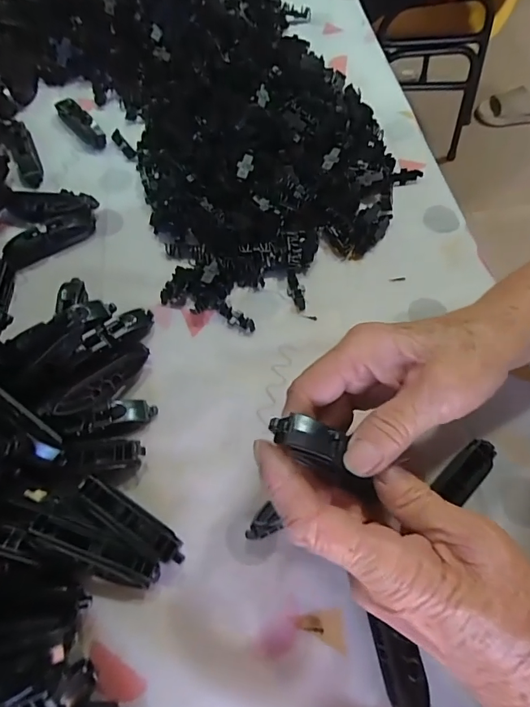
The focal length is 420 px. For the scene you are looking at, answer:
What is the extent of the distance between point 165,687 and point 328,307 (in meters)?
0.266

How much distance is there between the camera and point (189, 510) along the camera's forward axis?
0.270 m

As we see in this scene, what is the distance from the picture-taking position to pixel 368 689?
0.235 m

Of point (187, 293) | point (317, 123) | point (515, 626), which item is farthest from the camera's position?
point (317, 123)

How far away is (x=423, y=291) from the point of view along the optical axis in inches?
13.38

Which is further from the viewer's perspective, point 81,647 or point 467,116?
point 467,116

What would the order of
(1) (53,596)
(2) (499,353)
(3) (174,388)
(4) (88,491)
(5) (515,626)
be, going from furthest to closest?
1. (3) (174,388)
2. (4) (88,491)
3. (1) (53,596)
4. (2) (499,353)
5. (5) (515,626)

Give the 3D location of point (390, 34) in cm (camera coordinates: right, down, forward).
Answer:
(27.5, -69.8, 91.4)

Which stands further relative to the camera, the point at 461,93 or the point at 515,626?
the point at 461,93

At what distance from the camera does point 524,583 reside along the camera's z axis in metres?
0.164

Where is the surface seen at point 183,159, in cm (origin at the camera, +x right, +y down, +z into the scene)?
(-7.5, -17.7, 38.2)

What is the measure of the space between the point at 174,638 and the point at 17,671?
0.079 m

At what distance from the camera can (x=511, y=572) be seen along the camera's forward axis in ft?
0.541

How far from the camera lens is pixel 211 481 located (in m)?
0.277

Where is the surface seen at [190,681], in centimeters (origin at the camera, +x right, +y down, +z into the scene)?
(-4.1, 17.9, 22.8)

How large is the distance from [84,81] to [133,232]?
0.217 metres

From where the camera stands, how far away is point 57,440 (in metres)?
0.261

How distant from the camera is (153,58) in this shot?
1.422ft

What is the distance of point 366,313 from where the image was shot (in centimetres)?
33.2

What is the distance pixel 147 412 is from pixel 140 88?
350mm

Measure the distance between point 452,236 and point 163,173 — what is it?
10.45 inches

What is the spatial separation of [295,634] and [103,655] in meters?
0.110

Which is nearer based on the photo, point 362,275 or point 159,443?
point 159,443
